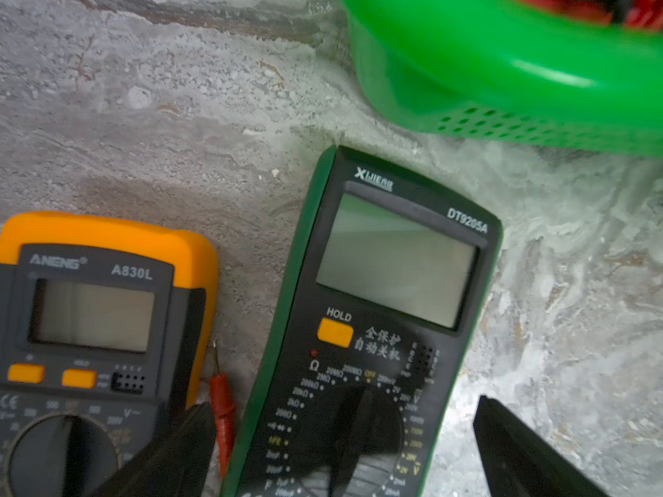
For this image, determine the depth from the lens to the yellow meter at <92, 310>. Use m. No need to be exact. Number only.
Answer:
0.10
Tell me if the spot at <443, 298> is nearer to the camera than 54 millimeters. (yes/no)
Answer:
No.
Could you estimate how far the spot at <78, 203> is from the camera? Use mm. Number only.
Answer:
132
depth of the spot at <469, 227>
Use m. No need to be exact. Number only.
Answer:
0.11
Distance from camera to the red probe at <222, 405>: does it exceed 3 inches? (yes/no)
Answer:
Yes.
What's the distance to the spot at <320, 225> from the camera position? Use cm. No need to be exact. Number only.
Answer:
10
